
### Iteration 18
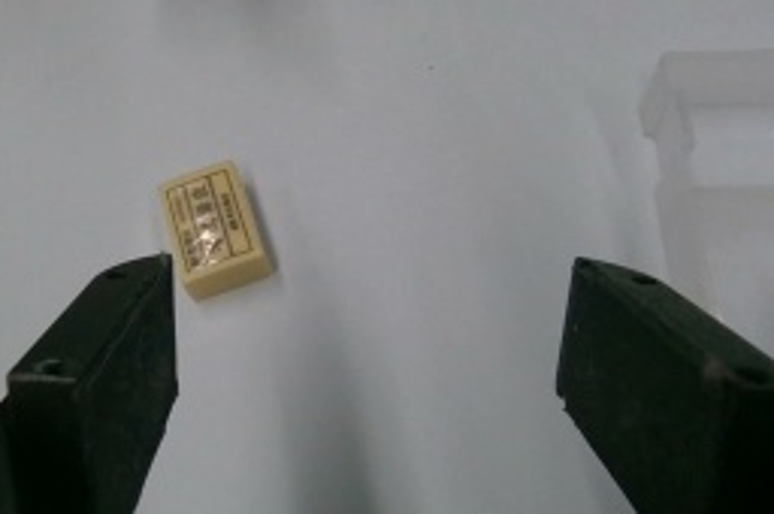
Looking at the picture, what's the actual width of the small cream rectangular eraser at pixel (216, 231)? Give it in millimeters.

23 mm


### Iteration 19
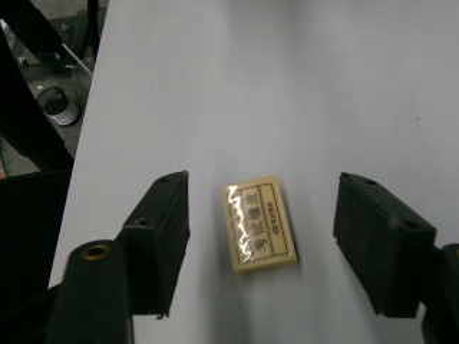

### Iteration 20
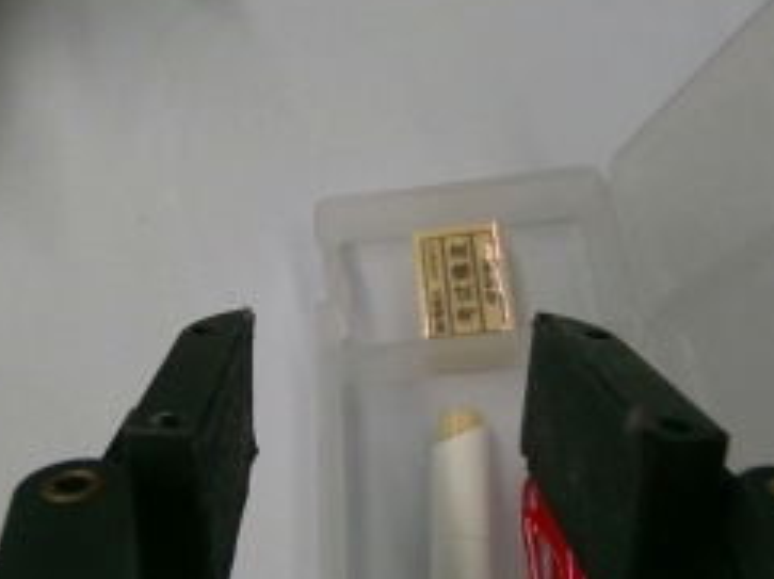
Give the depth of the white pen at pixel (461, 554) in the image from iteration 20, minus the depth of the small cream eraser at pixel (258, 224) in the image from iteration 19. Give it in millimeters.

30 mm

